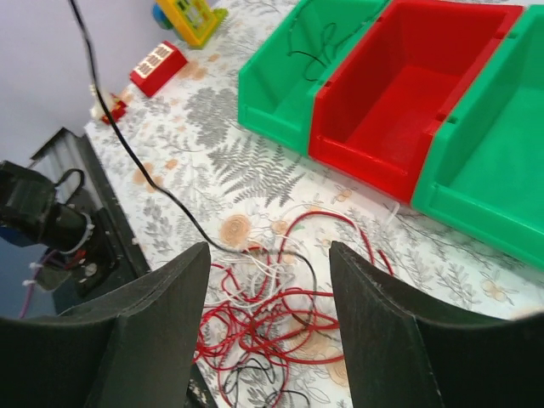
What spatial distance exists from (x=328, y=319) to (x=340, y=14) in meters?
0.353

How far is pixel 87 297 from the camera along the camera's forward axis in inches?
17.61

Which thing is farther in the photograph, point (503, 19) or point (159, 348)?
point (503, 19)

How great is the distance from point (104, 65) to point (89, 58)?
0.127 feet

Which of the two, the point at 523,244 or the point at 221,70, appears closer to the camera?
the point at 523,244

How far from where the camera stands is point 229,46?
0.579 metres

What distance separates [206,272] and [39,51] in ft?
2.250

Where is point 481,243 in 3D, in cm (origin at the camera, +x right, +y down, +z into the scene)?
(17.5, 3.0, 27.6)

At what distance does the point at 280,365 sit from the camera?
0.299 meters

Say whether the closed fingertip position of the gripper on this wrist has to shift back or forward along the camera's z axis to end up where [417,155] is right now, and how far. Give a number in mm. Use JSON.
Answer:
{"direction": "forward", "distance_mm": 119}

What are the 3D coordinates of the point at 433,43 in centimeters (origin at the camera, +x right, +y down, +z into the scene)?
(17.0, -17.4, 35.0)

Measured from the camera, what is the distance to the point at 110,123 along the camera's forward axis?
62.4cm

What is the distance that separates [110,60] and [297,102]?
18.26 inches

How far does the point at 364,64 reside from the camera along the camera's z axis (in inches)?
13.33

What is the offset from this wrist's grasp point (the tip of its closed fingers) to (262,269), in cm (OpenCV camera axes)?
(-0.9, 4.6, 19.9)

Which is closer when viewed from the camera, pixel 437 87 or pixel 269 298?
pixel 269 298

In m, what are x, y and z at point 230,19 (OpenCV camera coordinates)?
(-0.077, -0.350, 0.617)

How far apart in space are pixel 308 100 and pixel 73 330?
314mm

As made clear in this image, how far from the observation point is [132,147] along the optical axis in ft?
1.843

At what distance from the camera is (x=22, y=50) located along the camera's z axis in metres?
0.588

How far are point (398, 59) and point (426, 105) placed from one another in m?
0.061

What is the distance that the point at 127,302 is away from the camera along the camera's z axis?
8.1 centimetres

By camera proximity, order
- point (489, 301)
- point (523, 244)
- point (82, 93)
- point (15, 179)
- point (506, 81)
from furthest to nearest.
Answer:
point (82, 93) → point (15, 179) → point (506, 81) → point (489, 301) → point (523, 244)

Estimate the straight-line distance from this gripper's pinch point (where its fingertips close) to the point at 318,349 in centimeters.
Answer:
18.2

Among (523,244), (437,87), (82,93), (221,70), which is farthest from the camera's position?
(82,93)

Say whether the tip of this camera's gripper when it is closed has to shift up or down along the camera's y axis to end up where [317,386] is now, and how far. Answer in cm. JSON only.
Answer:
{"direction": "down", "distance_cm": 13.1}

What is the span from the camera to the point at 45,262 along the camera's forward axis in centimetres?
50.9
